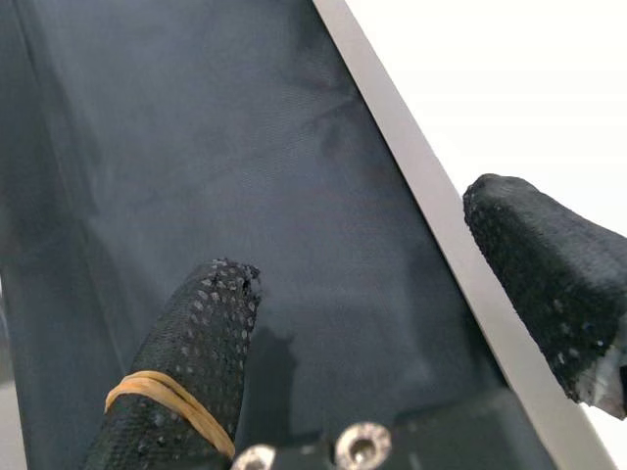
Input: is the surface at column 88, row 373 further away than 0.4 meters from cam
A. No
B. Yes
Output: A. No
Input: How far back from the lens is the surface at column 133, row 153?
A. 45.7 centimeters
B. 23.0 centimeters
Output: B. 23.0 centimeters
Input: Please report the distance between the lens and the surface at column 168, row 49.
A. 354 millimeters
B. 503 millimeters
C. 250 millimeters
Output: C. 250 millimeters
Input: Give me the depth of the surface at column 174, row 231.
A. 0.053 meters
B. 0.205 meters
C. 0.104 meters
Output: B. 0.205 meters
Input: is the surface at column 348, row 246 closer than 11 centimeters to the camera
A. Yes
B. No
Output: B. No
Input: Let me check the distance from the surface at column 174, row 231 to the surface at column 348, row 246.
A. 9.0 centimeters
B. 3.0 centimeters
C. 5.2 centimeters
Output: A. 9.0 centimeters
